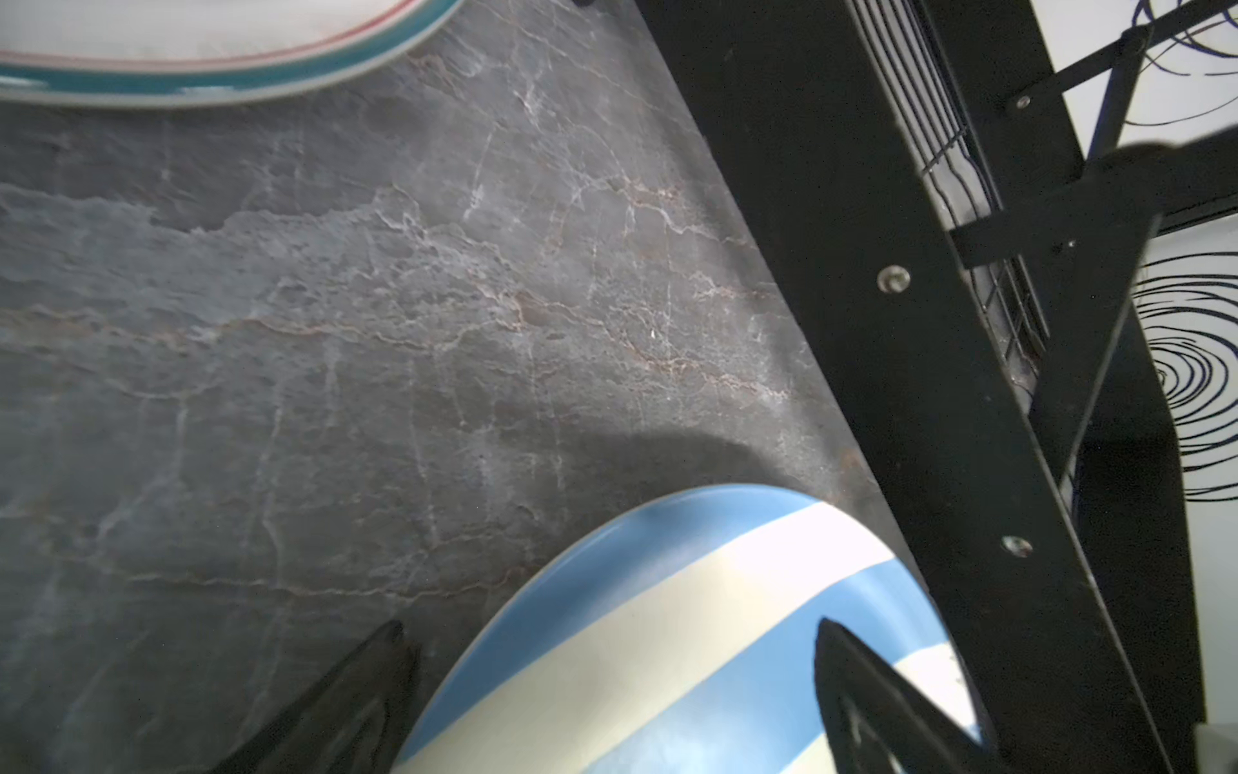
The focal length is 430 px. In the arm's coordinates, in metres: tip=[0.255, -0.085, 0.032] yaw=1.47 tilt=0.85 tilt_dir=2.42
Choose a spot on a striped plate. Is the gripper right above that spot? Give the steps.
Striped plate: pixel (670, 637)
Going straight down, the gripper lands at: (552, 612)
Error right in the image ≈ 0.035 m
Error up in the image ≈ -0.011 m
Image right, in the arm's axes = (cos(yaw), sin(yaw)) = (cos(1.47), sin(1.47)) = (0.101, 0.995)
Image up, in the arm's axes = (-sin(yaw), cos(yaw)) = (-0.995, 0.101)
Move = error right × image right + error up × image up = 0.035 × (0.101, 0.995) + (-0.011) × (-0.995, 0.101) = (0.014, 0.034) m
New position = tip + move = (0.255, -0.085) + (0.014, 0.034) = (0.269, -0.051) m
Distance to move = √(0.014² + 0.034²) = 0.037 m
Lined up (within 0.02 m)? 0.037 ≥ 0.02, so no
